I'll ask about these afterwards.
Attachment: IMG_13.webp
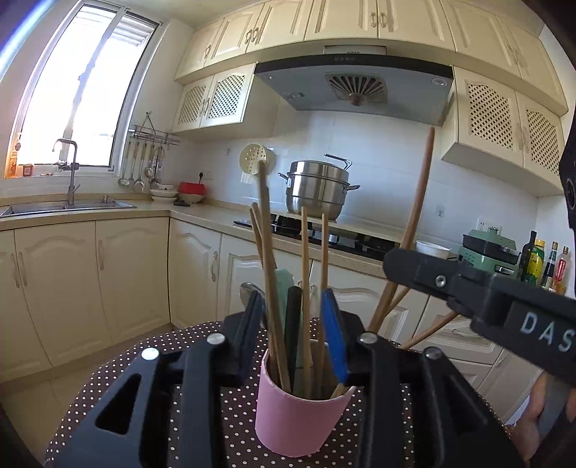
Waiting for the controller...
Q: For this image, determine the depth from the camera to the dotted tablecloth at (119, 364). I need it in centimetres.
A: About 19.6 centimetres.
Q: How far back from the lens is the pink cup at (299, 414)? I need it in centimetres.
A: About 12.7 centimetres.
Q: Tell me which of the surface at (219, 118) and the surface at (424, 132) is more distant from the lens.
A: The surface at (219, 118).
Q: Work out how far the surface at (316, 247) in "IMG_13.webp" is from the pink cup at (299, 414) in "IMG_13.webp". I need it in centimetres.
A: About 65.0 centimetres.
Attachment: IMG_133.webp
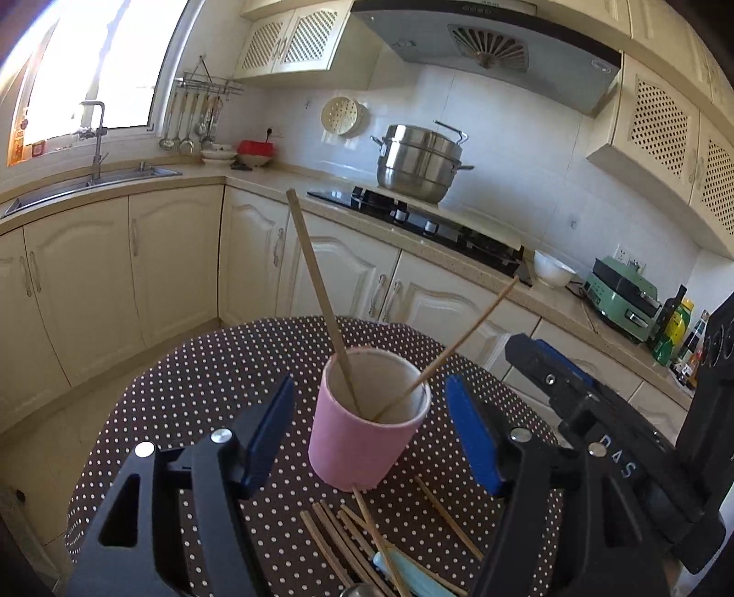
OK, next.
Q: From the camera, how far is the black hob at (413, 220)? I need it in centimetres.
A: About 88.0 centimetres.
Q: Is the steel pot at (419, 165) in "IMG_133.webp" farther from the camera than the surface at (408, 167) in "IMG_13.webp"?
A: No.
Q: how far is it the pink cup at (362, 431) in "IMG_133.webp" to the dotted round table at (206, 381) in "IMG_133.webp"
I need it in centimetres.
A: About 20.7 centimetres.
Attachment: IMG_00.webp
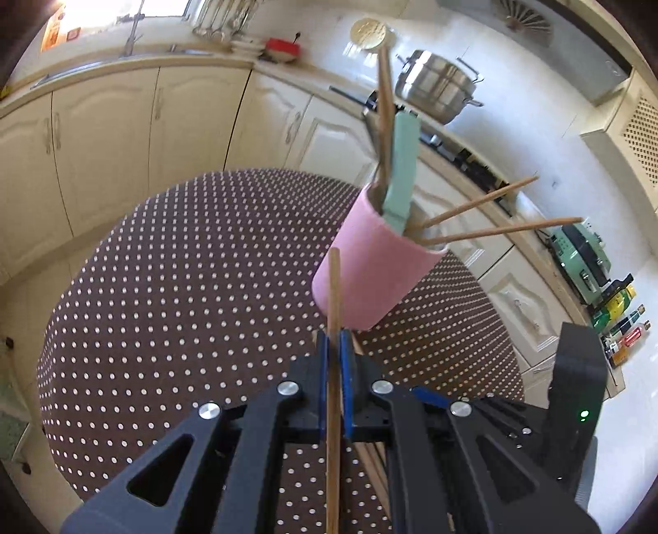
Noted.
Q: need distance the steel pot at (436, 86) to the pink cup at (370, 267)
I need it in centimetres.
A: About 90.2 centimetres.
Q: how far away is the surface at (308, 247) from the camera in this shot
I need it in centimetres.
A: About 28.5 centimetres.
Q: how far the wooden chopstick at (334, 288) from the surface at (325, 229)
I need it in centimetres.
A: About 18.0 centimetres.
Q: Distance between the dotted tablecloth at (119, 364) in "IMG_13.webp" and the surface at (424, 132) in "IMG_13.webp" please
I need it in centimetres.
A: About 150.3 centimetres.
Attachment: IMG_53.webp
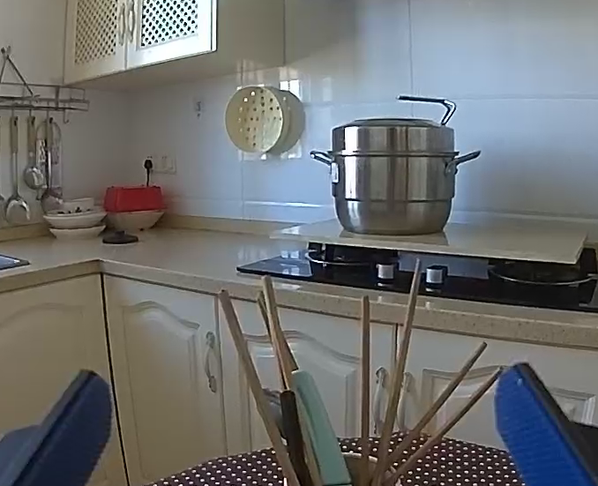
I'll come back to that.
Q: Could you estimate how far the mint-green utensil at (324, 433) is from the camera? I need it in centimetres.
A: About 38.7 centimetres.
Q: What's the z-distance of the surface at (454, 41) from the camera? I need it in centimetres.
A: About 136.8 centimetres.
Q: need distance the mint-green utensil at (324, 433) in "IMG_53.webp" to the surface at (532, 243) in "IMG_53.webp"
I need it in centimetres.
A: About 79.9 centimetres.
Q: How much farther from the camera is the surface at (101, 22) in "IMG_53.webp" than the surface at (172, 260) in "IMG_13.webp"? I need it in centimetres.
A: 56.9 centimetres.
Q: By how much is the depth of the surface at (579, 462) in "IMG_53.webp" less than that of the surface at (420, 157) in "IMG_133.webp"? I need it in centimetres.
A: 75.5 centimetres.
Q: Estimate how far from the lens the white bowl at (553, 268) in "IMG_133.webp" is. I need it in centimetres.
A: About 71.5 centimetres.
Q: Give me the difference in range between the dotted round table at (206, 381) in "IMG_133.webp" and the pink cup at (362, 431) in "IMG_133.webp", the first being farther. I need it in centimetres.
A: About 10.2 centimetres.
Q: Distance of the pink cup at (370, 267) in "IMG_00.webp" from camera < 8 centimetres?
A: No.
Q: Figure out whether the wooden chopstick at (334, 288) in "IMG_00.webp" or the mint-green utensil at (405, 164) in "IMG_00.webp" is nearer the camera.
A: The wooden chopstick.
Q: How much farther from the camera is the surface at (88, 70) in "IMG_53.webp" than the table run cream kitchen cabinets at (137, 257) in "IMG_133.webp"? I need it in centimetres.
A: 96.4 centimetres.
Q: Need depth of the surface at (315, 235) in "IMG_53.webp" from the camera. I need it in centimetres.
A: About 119.1 centimetres.
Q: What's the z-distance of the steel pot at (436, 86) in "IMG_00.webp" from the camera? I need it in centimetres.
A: About 66.7 centimetres.
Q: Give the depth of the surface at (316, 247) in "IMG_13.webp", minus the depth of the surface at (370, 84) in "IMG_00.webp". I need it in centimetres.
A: -35.8 centimetres.
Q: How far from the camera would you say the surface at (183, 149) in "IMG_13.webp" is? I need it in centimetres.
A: About 159.3 centimetres.
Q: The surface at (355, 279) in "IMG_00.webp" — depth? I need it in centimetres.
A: About 19.7 centimetres.
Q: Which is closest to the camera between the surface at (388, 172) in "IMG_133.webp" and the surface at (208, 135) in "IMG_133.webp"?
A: The surface at (388, 172) in "IMG_133.webp".
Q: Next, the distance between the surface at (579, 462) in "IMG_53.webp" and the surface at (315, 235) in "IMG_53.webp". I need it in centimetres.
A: About 111.0 centimetres.
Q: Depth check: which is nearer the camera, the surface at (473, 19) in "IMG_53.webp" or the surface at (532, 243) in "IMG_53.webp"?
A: The surface at (532, 243) in "IMG_53.webp".
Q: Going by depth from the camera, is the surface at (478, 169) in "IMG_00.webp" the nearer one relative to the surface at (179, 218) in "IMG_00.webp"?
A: No.
